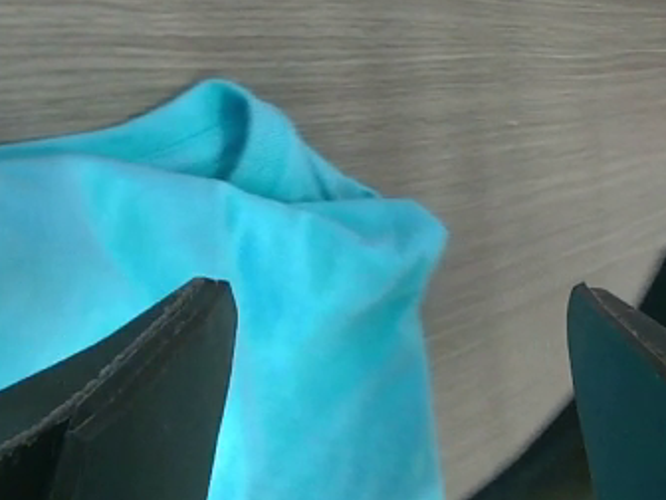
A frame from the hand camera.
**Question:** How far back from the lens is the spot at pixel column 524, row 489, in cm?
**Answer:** 21.9 cm or so.

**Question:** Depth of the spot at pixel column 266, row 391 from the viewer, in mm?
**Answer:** 233 mm or so.

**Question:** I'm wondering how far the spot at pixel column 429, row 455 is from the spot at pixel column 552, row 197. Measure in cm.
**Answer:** roughly 17.9 cm

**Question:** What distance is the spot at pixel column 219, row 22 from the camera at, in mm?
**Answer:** Around 253 mm.

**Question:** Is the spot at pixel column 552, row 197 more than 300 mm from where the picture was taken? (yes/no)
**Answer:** yes

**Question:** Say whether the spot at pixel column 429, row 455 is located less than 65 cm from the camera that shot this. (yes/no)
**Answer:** yes

